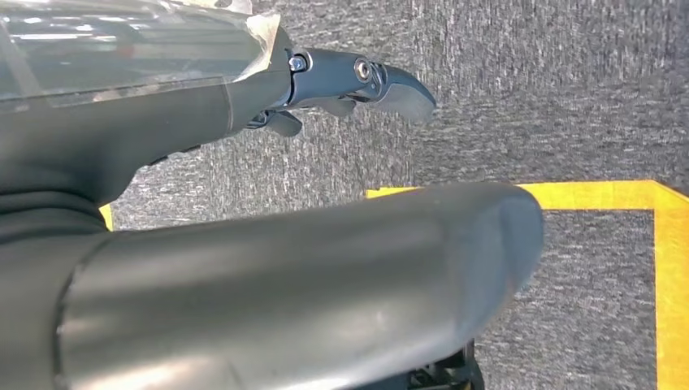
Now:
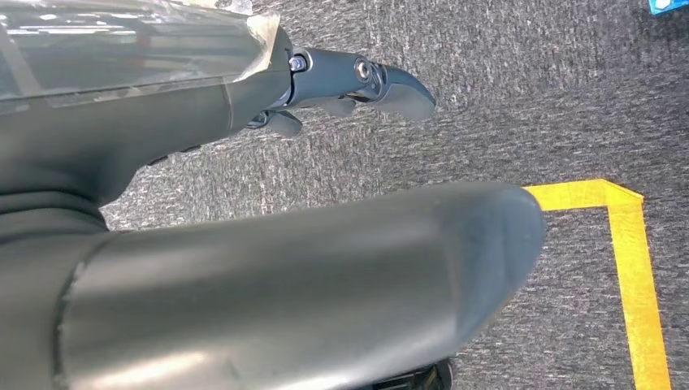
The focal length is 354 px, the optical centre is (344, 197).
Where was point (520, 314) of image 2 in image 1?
[544, 311]
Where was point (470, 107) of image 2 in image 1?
[514, 92]
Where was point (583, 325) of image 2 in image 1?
[610, 328]
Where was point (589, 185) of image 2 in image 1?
[637, 186]
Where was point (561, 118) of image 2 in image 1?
[615, 111]
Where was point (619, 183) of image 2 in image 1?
[671, 186]
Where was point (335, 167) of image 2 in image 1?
[364, 147]
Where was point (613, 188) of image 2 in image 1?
[664, 191]
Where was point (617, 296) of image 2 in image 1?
[650, 303]
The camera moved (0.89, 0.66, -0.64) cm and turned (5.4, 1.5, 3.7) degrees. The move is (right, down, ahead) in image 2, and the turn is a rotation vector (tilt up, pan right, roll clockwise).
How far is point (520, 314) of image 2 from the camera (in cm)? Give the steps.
Match in image 1: (544, 311)
Lens distortion: small
Corrected for the turn = (544, 311) rotated by (-5.4, -1.5, -3.7) degrees = (547, 334)
Parallax in x = 547 - 520 = 27 px
Pixels from centre = 547 - 344 = 203 px
Depth = (focal length * move right - pixels from centre * move ahead) / parallax = (354 * 0.89 - 203 * (-0.64)) / 27 = (315.06 - (-129.92)) / 27 = 444.98 / 27 = 16.5 cm
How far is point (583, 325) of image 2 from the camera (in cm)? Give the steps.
Match in image 1: (610, 328)
Lens distortion: small
Corrected for the turn = (610, 328) rotated by (-5.4, -1.5, -3.7) degrees = (614, 347)
Parallax in x = 614 - 583 = 31 px
Pixels from centre = 614 - 344 = 270 px
Depth = (focal length * move right - pixels from centre * move ahead) / parallax = (354 * 0.89 - 270 * (-0.64)) / 31 = (315.06 - (-172.8)) / 31 = 487.86 / 31 = 15.7 cm
